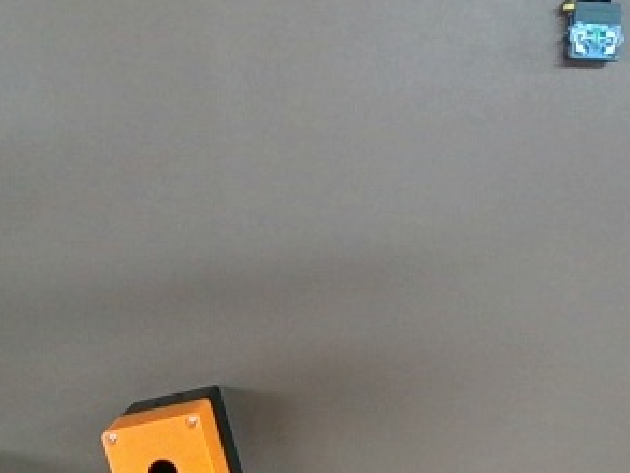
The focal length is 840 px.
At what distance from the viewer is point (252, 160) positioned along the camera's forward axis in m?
0.622

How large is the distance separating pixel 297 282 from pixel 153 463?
0.163 meters

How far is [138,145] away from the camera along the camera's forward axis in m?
0.632

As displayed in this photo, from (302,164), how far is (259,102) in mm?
55

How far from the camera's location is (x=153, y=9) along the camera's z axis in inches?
24.25

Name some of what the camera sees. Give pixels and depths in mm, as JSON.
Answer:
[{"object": "orange-capped button", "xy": [596, 3], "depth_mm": 546}]

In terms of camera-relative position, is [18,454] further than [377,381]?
Yes

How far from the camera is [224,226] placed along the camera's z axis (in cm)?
63.2

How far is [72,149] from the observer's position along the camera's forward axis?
63.9 cm

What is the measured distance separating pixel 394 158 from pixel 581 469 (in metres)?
0.279

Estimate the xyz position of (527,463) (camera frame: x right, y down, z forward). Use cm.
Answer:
(16.4, 17.4, 62.7)

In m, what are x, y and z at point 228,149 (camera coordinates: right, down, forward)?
(-0.062, -0.064, 0.623)

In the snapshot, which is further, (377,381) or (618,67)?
(377,381)

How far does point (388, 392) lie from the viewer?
24.95 inches

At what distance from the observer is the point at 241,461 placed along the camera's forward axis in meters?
0.657

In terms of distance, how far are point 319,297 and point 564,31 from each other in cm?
26.5

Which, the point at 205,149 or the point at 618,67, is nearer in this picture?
the point at 618,67

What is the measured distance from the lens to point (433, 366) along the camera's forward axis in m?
0.626
